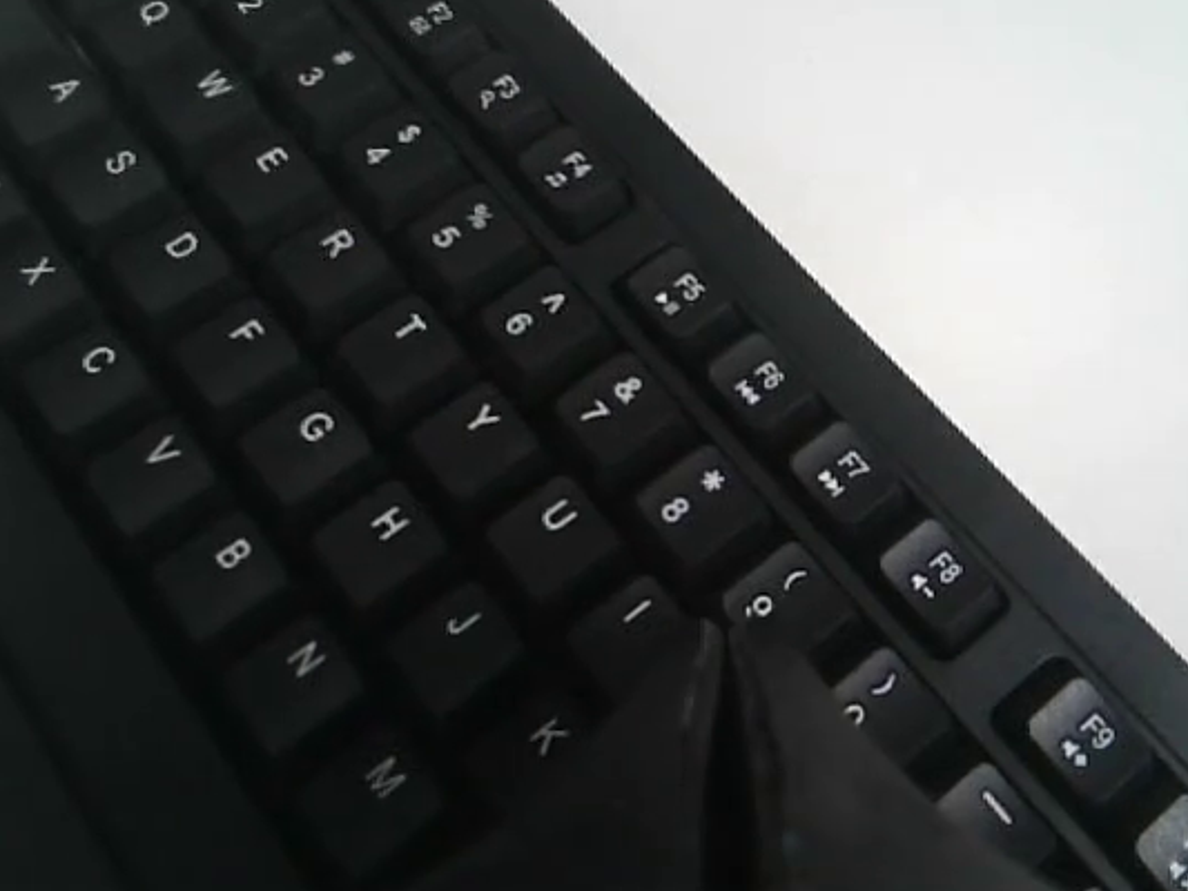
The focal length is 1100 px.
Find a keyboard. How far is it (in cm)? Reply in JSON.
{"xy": [411, 415], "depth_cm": 16.4}
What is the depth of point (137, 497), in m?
0.157
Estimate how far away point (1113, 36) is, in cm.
22.4
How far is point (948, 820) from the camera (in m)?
0.077
